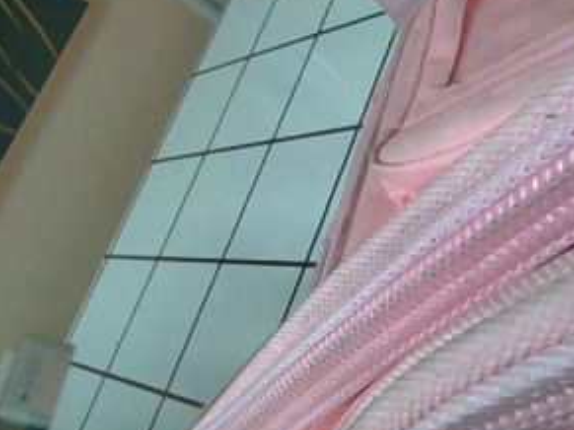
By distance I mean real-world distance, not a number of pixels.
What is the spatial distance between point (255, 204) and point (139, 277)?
14.6 centimetres

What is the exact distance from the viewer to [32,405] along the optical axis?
0.347 meters

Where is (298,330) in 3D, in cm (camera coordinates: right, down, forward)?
(0.2, 1.6, 10.5)

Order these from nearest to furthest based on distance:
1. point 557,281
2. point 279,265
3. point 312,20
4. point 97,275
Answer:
1. point 557,281
2. point 279,265
3. point 312,20
4. point 97,275

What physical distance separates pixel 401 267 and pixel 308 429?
0.033 metres

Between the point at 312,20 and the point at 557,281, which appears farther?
the point at 312,20

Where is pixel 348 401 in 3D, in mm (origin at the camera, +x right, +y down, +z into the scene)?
(8, 25, 105)

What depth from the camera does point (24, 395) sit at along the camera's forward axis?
1.138ft

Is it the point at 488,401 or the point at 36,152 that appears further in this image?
the point at 36,152

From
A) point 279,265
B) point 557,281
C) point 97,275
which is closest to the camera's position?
point 557,281

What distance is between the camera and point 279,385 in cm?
11.0

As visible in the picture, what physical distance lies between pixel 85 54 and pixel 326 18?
27.4cm

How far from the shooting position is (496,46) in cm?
31.9

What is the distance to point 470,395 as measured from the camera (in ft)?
0.271

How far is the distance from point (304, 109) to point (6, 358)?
300 mm

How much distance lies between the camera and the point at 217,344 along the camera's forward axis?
0.518 m

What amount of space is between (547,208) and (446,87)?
24.2cm

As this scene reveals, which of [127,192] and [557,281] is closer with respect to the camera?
[557,281]

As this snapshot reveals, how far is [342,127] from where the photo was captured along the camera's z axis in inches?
20.87

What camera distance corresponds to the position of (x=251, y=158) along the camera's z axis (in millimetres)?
609

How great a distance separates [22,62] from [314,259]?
41.3cm

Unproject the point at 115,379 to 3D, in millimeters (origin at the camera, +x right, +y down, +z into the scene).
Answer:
(-130, 126, 604)

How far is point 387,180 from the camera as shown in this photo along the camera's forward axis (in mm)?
304
